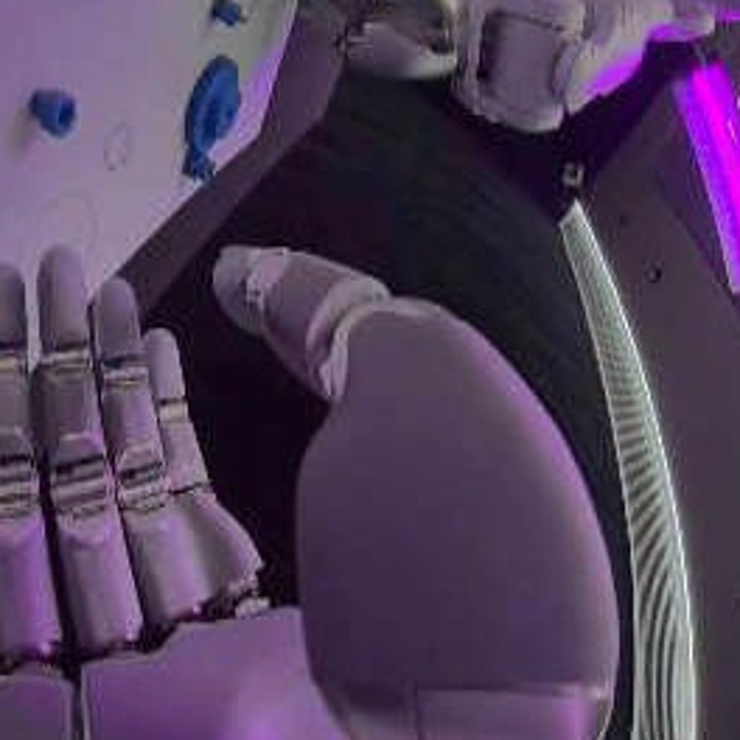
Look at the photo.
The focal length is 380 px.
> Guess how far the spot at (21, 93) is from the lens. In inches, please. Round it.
That's 3 in.
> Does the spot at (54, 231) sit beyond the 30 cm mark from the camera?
no
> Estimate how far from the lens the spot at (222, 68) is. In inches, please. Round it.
9 in.
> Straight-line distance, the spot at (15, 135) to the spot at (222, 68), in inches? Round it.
About 7 in apart.
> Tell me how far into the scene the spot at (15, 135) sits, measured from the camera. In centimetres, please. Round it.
About 9 cm from the camera.
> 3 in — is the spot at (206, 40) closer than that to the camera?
no
